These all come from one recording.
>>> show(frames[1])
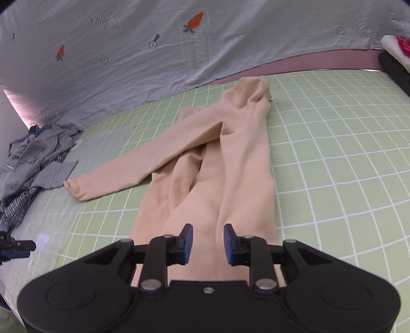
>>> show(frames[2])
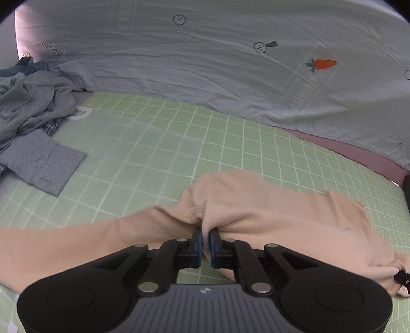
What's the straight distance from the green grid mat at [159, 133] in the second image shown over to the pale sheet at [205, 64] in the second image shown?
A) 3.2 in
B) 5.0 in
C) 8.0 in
C) 8.0 in
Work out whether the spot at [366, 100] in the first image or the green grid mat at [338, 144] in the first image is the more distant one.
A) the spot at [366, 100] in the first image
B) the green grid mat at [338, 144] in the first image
A) the spot at [366, 100] in the first image
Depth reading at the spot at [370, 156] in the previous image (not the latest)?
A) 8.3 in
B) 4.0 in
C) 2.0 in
A) 8.3 in
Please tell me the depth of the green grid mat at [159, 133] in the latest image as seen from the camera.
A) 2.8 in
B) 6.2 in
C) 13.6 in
C) 13.6 in
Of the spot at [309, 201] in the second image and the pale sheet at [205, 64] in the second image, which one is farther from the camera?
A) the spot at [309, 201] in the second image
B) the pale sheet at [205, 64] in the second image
B) the pale sheet at [205, 64] in the second image
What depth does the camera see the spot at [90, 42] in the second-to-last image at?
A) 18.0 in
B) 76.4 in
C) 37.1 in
A) 18.0 in
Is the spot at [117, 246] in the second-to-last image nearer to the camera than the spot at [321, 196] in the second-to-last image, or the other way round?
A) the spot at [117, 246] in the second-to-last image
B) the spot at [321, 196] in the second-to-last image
A) the spot at [117, 246] in the second-to-last image
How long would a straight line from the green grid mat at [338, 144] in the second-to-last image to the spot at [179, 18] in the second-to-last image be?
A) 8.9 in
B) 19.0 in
B) 19.0 in
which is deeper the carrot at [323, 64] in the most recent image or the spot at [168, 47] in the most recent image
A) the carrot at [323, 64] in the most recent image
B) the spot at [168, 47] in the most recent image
B) the spot at [168, 47] in the most recent image
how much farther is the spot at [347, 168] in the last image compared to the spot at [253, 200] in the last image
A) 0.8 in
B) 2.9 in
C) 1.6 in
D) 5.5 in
D) 5.5 in
